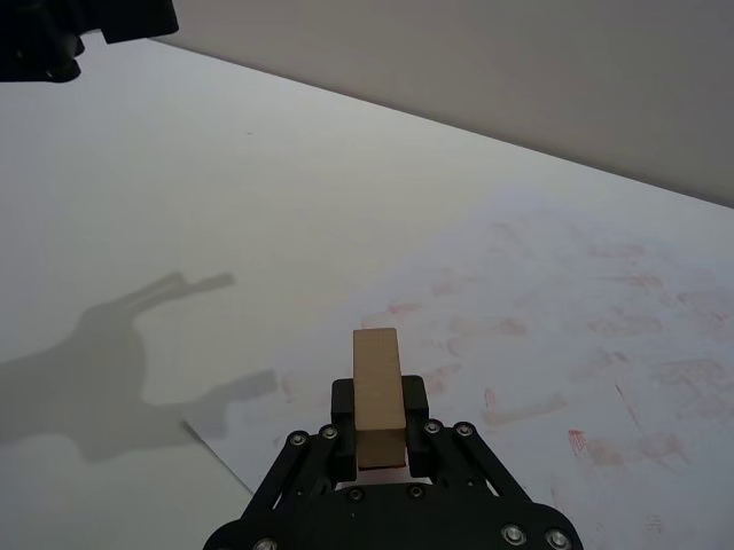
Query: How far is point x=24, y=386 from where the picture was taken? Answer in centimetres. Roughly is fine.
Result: Its depth is about 22 cm.
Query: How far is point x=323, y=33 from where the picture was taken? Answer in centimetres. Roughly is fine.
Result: Its depth is about 48 cm.
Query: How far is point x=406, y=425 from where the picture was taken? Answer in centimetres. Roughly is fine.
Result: Its depth is about 16 cm.
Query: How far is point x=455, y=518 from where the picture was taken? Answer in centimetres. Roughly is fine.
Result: Its depth is about 11 cm.
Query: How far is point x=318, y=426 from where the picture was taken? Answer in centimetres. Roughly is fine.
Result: Its depth is about 21 cm.
